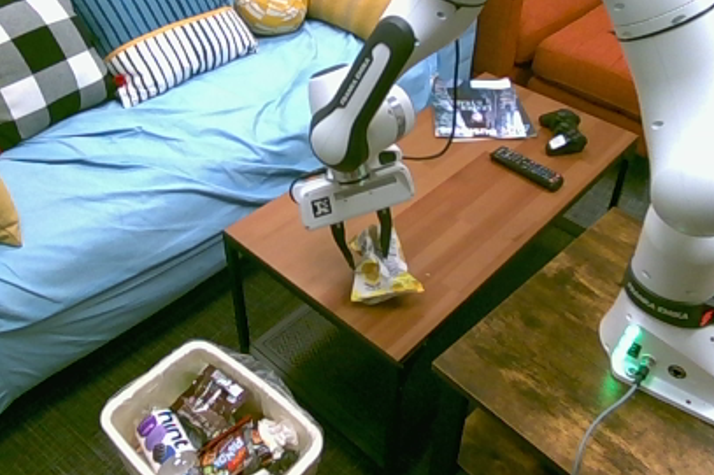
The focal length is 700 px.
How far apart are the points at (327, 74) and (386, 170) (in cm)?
19.4
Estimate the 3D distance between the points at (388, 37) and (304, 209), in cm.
36.8
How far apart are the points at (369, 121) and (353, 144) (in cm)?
4.1
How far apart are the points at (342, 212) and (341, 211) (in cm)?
0.5
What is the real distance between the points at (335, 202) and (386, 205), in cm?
9.1
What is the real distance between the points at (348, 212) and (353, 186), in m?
0.046
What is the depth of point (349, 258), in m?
1.195
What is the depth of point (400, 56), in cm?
89.5
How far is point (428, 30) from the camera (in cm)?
88.9
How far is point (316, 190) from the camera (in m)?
1.138
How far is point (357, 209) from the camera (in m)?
1.167
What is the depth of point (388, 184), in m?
1.172
